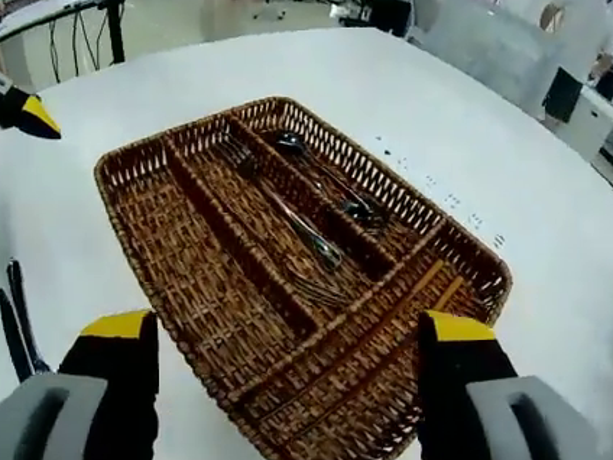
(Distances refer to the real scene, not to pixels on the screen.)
Measured point to point, the spot at pixel (276,220) and the spot at pixel (310,178) are 7 centimeters apart.
From the lens, the spot at pixel (265,301) is about 25 centimeters away.
The distance from the camera to the spot at pixel (288,87) is 49 centimeters.
The nearer to the camera, of the spot at pixel (467,31) and the spot at pixel (357,97), is the spot at pixel (357,97).
Measured from the camera, the farther of the spot at pixel (310,178) and the spot at pixel (318,382) is the spot at pixel (310,178).
Measured from the camera, the spot at pixel (276,220) is 30 centimeters away.
Straight-line distance, the spot at pixel (357,97) to the spot at pixel (265,301): 42 centimeters.
